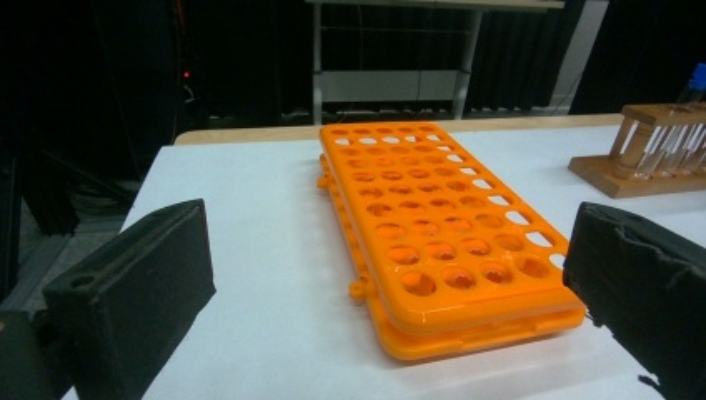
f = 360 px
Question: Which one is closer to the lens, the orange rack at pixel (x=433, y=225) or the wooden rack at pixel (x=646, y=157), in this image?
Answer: the orange rack

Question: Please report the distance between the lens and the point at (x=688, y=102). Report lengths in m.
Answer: 0.340 m

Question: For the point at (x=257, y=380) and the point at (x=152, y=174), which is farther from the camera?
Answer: the point at (x=152, y=174)

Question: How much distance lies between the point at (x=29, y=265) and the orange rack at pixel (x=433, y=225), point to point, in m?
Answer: 1.399 m

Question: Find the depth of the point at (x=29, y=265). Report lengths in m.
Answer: 1.120 m

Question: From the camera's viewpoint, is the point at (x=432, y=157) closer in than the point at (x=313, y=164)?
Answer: yep

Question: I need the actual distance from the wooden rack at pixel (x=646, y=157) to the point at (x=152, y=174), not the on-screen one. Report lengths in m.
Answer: 0.503 m

